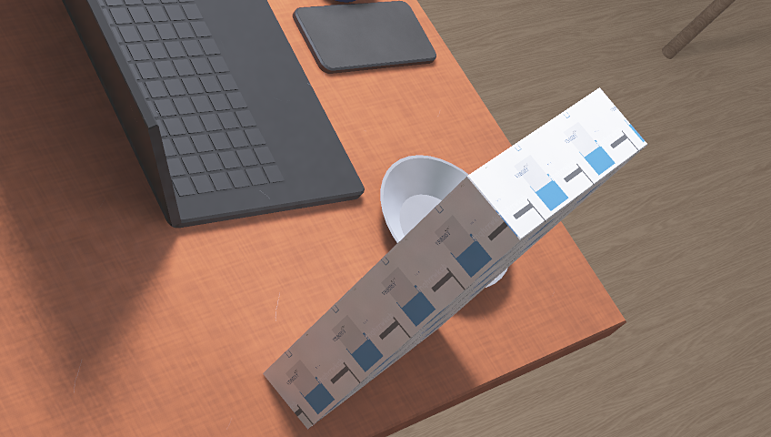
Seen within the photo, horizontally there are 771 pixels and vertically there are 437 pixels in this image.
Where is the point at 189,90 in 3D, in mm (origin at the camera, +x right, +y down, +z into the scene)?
(-166, -108, 1485)

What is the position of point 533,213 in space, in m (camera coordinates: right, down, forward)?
(0.102, -0.003, 1.202)

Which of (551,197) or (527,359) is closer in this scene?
(551,197)

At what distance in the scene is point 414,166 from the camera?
1.582 metres

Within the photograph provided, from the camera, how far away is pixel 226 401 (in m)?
1.344

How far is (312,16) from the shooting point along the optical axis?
1.633 m

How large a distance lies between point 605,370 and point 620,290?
7.38 inches

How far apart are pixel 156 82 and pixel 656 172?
6.283 feet

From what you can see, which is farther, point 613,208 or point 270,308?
point 613,208

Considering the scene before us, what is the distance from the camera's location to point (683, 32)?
3439 mm

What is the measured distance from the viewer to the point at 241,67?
1.537 metres

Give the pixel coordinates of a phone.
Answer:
[364, 36]

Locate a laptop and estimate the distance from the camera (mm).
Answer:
(215,107), 1491 mm

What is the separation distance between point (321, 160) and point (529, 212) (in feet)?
1.200

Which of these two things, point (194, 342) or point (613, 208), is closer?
point (194, 342)

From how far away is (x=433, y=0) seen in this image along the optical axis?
316.3 cm

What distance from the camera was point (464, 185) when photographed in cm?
119.0

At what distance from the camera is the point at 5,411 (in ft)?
4.042

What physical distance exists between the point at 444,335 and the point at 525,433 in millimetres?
1216
